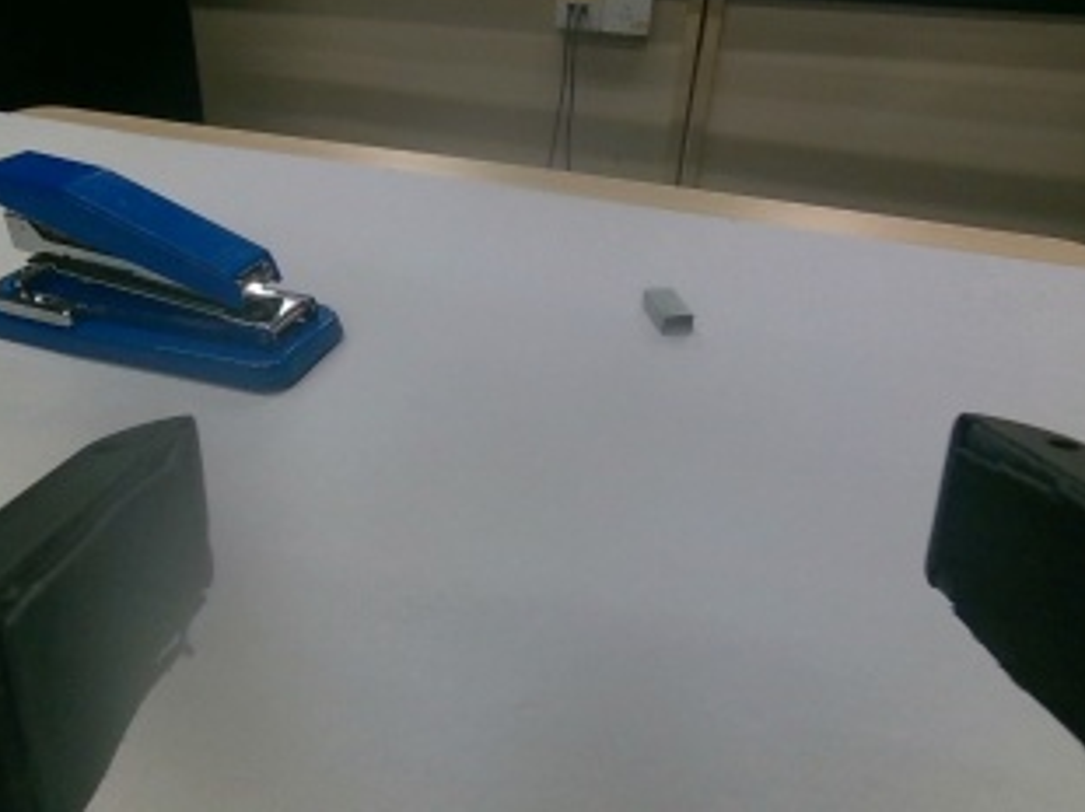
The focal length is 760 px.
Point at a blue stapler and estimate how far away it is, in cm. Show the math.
Position in the image: (148, 292)
Opposite edges: (16, 244), (338, 316)
Apparent size = √((338 − 16)² + (316 − 244)²) = 330 px
True size ≈ 12.7 cm
Distance = focal length × true size ÷ apparent size = 760 × 12.7 ÷ 330 = 29.2 cm
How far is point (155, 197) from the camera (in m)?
0.272
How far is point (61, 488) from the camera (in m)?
0.073
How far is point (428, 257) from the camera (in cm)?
35.3
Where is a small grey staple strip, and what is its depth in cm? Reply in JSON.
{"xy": [666, 313], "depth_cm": 29.8}
